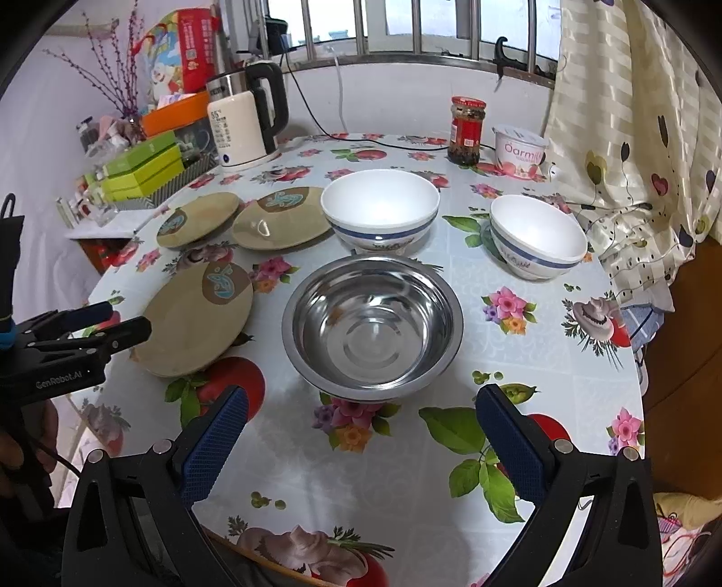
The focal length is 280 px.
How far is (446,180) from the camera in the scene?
412 millimetres

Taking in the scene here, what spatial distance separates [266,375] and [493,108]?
72.8cm

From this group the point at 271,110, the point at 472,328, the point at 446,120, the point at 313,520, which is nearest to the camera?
the point at 313,520

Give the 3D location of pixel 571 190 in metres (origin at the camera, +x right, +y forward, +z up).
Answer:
(0.470, 0.447, 0.260)

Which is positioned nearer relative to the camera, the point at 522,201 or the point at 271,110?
the point at 522,201

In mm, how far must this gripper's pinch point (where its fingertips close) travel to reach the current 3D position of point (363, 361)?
85

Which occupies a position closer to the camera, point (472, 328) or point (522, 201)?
point (472, 328)

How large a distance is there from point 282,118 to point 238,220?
0.947 ft

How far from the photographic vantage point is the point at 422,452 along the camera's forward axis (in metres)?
0.166

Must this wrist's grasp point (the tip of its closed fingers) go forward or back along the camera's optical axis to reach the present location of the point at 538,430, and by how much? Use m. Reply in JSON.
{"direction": "back", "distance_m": 0.059}

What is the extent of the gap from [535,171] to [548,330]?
39.0 cm

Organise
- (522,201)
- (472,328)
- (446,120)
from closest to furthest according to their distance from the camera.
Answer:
1. (472,328)
2. (522,201)
3. (446,120)

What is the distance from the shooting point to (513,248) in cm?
21.8

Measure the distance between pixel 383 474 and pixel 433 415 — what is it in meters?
0.055

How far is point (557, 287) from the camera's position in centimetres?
24.9

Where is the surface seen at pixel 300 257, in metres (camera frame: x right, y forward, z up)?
(-0.067, 0.301, 0.056)

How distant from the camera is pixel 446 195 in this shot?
376mm

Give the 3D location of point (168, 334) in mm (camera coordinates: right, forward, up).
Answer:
(-201, 240, -29)

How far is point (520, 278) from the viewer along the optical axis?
261 millimetres

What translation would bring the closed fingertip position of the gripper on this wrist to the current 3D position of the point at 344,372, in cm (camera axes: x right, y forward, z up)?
(-1.3, 7.9, -1.4)

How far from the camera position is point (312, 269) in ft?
0.939

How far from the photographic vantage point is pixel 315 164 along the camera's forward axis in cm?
48.7

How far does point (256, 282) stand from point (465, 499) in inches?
10.76

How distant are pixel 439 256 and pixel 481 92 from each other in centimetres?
53.7

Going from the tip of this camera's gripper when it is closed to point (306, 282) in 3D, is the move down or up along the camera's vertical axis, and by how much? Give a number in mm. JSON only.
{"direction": "up", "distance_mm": 56}

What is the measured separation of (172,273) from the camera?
31.0 cm
